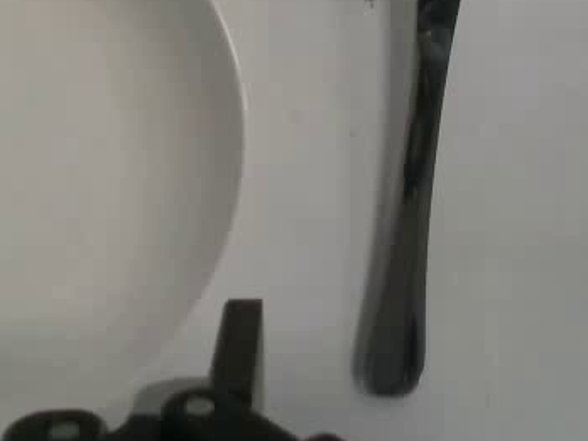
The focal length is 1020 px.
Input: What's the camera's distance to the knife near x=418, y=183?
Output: About 30.6 centimetres.
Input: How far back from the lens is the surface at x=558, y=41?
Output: Looks like 31.3 centimetres.
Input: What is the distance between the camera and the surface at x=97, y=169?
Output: Somewhere near 30.2 centimetres.
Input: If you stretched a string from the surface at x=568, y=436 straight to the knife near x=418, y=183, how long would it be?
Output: Approximately 9.3 centimetres.
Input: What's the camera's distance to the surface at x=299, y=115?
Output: Approximately 30.9 centimetres.
